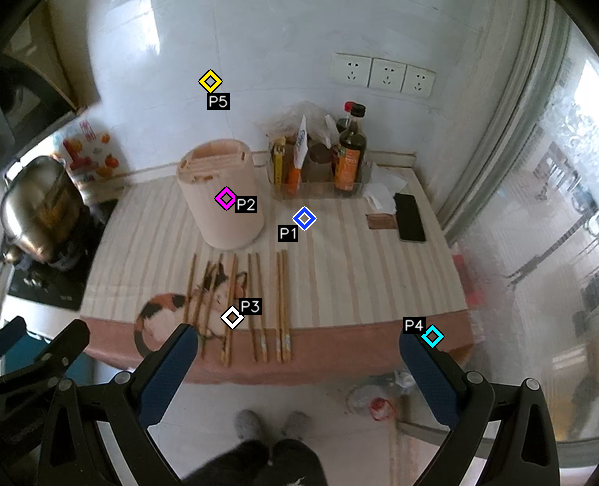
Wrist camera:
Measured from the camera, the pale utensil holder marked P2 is 0.39 m away.
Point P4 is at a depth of 0.41 m.
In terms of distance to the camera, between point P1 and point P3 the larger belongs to point P1.
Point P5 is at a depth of 0.44 m.
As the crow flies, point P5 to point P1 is 0.41 m.
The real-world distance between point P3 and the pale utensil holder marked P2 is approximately 0.22 m.
